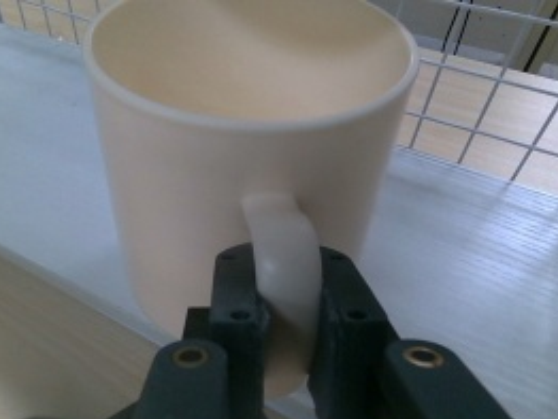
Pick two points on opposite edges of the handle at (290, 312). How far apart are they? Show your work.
Physical span ≈ 3.8 cm
Endpoints: (276, 194), (300, 384)
Span in the image = sqrt((300 - 276)^2 + (384 - 194)^2) = 192 px
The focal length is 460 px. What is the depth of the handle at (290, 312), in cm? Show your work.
Distance from the camera = focal length * physical span / span in the image = 460 * 3.8 / 192 = 9.1 cm
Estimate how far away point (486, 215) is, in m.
0.209
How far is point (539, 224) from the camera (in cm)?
20.7
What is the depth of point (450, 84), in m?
0.320
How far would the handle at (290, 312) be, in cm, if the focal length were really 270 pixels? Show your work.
Distance from the camera = focal length * physical span / span in the image = 270 * 3.8 / 192 = 5.3 cm
